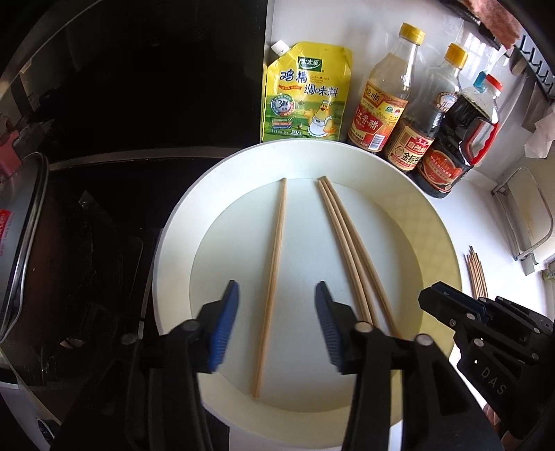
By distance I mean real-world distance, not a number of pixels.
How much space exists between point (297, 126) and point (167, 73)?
20.7 centimetres

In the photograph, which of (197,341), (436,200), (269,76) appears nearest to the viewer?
(197,341)

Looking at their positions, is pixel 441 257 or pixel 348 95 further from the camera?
pixel 348 95

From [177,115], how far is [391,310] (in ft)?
1.18

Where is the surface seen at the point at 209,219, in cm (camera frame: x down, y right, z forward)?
(-1.4, -7.1, 21.3)

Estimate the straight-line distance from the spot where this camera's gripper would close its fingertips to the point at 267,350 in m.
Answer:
0.08

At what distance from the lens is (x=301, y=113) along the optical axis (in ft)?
0.94

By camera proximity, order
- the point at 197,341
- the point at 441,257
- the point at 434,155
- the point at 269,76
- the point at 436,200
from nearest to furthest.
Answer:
the point at 197,341 → the point at 441,257 → the point at 269,76 → the point at 434,155 → the point at 436,200

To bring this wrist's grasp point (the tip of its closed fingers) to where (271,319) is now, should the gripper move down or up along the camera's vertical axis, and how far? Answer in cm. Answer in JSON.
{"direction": "down", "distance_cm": 4.4}

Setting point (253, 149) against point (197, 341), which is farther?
point (253, 149)

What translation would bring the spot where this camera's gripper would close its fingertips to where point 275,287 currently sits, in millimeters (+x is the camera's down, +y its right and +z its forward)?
(17, -1, 65)

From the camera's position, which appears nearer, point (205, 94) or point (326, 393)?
point (326, 393)

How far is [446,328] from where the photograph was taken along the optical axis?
14.6 cm

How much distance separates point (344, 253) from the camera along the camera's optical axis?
216 mm

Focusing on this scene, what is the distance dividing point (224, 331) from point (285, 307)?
0.11 m

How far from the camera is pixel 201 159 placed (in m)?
0.29

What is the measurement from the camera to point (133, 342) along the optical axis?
0.200ft

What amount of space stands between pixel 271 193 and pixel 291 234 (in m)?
0.06

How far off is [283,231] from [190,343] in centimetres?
16.7

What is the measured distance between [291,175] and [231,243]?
11.0cm

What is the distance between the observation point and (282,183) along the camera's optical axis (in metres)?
0.25

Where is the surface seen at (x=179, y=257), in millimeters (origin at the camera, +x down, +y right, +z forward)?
(22, -85, 170)

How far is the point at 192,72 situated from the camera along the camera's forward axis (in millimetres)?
185

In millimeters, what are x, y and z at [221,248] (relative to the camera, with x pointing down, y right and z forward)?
(16, -56, 209)

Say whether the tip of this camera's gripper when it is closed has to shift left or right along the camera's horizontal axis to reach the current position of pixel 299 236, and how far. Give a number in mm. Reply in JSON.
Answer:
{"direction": "right", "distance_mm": 24}

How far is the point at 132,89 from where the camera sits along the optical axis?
0.622 feet

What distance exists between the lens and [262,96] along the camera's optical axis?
0.23 metres
